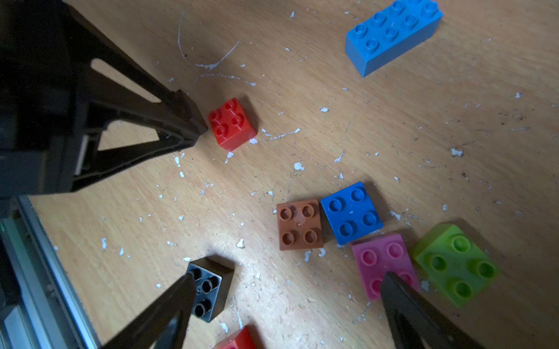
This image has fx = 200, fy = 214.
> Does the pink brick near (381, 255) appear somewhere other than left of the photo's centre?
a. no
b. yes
b
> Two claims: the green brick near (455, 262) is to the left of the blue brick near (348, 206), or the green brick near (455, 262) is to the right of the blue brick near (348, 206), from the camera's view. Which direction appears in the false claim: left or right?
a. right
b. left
b
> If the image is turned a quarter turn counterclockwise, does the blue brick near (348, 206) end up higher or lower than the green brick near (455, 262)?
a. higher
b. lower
b
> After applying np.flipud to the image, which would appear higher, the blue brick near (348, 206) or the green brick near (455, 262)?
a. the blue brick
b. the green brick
b
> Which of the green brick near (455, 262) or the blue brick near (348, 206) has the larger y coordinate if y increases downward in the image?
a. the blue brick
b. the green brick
b
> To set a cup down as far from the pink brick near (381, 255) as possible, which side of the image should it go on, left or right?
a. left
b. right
a
